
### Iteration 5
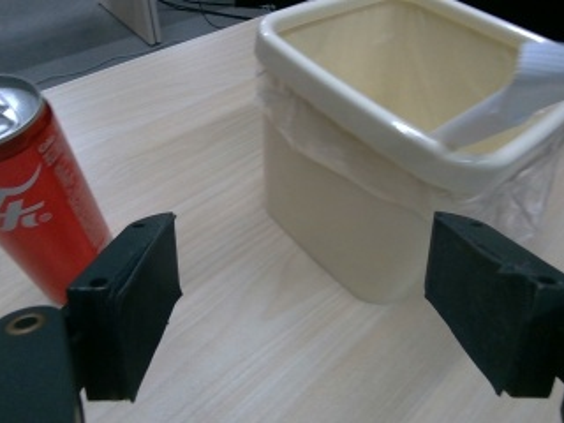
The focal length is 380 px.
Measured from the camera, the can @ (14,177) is 16.8 cm away.
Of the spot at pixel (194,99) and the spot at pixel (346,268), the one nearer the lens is the spot at pixel (346,268).

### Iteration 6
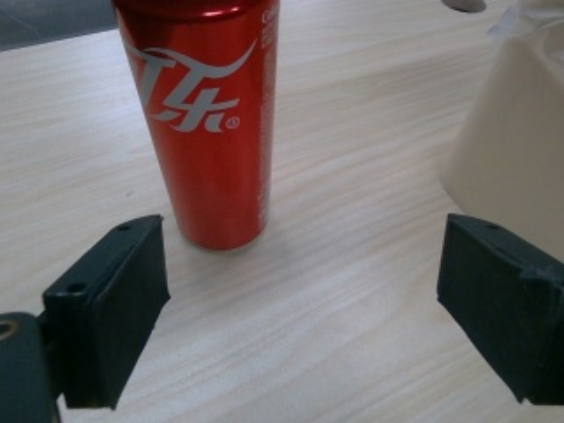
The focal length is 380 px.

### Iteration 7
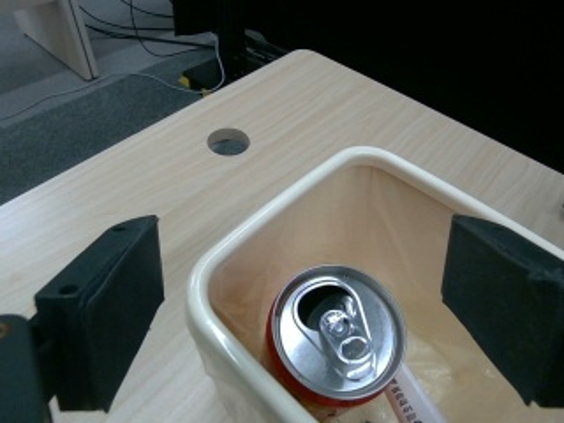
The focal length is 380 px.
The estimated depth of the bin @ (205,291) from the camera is 15.9 cm.
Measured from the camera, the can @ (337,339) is 15.2 cm away.
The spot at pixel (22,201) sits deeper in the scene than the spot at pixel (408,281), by 8.6 cm.
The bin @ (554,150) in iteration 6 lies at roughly 18.0 cm from the camera.

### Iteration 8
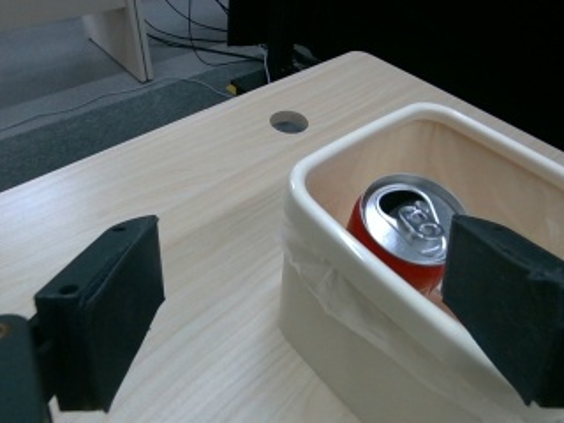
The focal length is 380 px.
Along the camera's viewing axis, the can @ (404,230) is 18.2 cm out.
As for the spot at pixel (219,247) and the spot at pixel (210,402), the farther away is the spot at pixel (219,247).
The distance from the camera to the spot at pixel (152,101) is 161.4 cm.
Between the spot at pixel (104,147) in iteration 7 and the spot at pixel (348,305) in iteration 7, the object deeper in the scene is the spot at pixel (104,147) in iteration 7.
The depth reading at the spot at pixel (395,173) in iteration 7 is 23.6 cm.
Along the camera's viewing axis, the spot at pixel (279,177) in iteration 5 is 27.9 cm out.
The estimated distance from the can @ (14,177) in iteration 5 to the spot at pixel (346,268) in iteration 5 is 20.3 cm.
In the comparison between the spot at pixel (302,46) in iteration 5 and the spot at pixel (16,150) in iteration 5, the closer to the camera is the spot at pixel (16,150) in iteration 5.
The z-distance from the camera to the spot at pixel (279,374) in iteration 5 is 24.7 cm.
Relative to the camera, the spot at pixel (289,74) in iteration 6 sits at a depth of 33.0 cm.
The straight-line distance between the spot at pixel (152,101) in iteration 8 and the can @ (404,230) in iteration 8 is 162.8 cm.
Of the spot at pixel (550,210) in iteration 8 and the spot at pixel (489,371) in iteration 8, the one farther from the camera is the spot at pixel (550,210) in iteration 8.
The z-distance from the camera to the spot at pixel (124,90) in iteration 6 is 30.6 cm.
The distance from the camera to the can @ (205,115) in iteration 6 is 14.0 cm.
